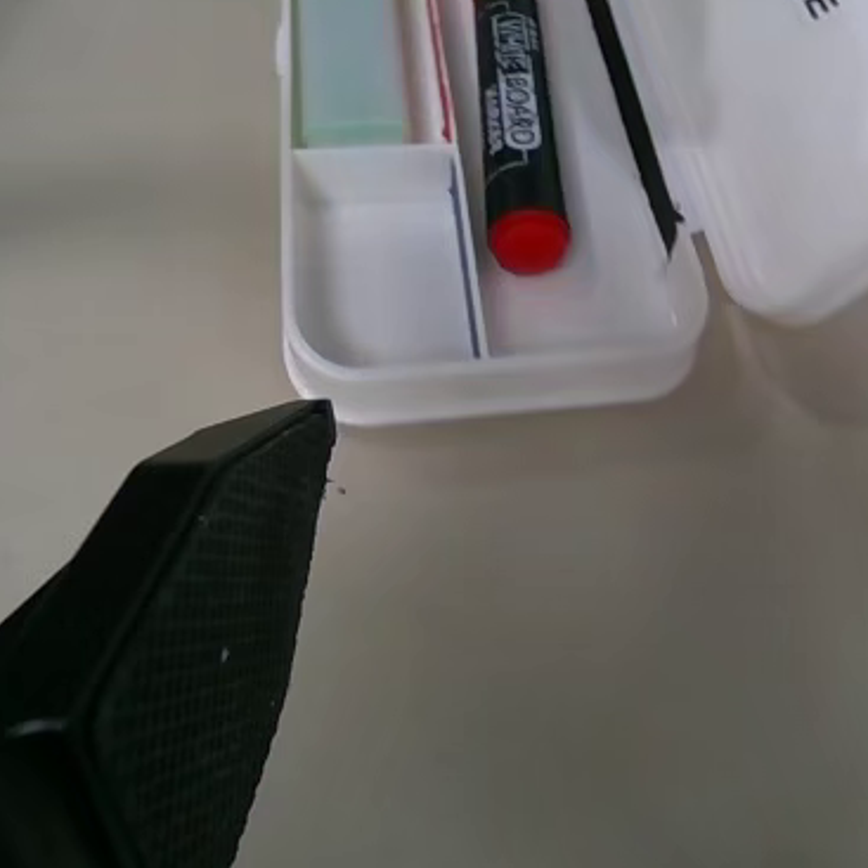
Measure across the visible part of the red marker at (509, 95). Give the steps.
Physical size ≈ 1.6 cm
Opposite edges: (482, 98), (548, 93)
Apparent size = √((548 − 482)² + (98 − 93)²) = 66 px
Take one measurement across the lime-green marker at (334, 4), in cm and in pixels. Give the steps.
Physical size ≈ 2.6 cm
Opposite edges: (296, 6), (398, 3)
Apparent size = √((398 − 296)² + (6 − 3)²) = 102 px
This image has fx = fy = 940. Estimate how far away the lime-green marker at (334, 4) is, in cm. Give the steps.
Distance from the camera = focal length × physical size ÷ apparent size = 940 × 2.6 ÷ 102 = 24.0 cm
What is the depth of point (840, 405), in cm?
20.7
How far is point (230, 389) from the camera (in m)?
0.19
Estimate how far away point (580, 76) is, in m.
0.25
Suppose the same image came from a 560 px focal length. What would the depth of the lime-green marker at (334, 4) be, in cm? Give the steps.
Distance from the camera = focal length × physical size ÷ apparent size = 560 × 2.6 ÷ 102 = 14.3 cm
